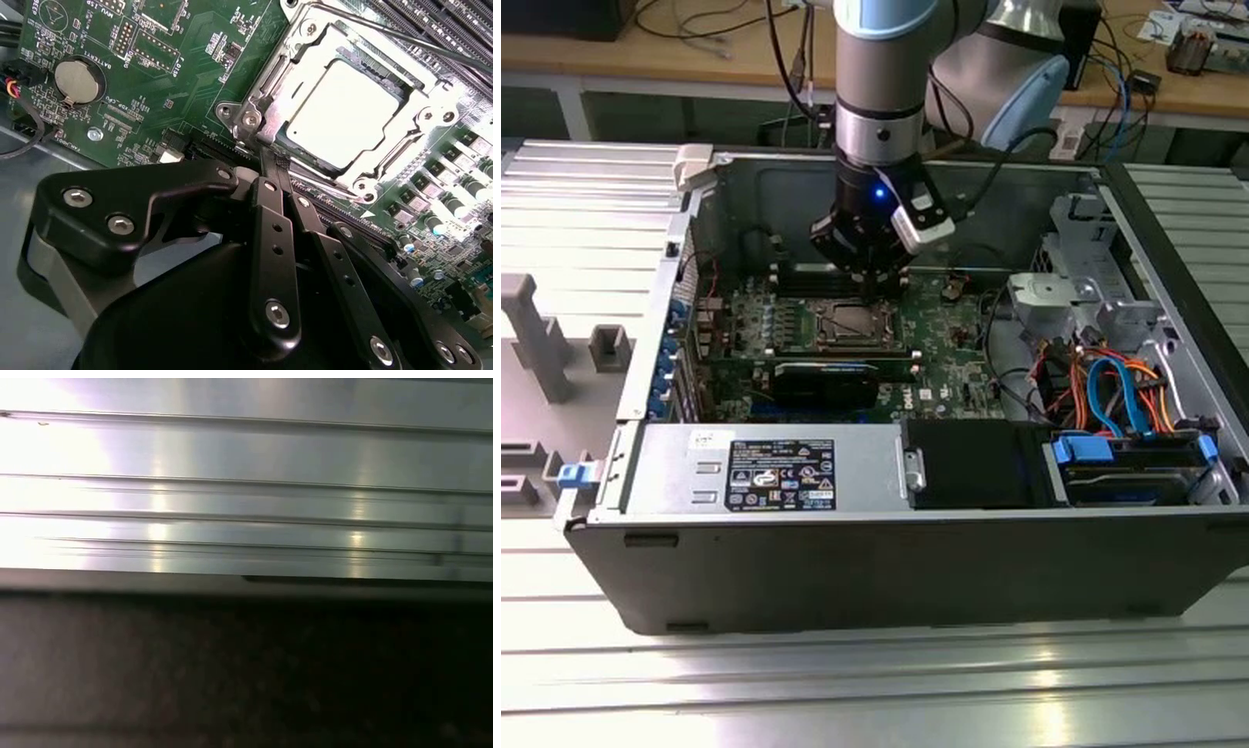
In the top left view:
So which is further, the thin metal locking lever at 318,180 or the spot at pixel 328,125? Answer in a sentence.
The more distant is the thin metal locking lever at 318,180.
does the camera sit more than 6 cm from the round coin battery at 75,81
(yes/no)
yes
What's the distance from my viewpoint to the cpu cover at 308,57? Tell me briefly.
Depth: 13.0 cm.
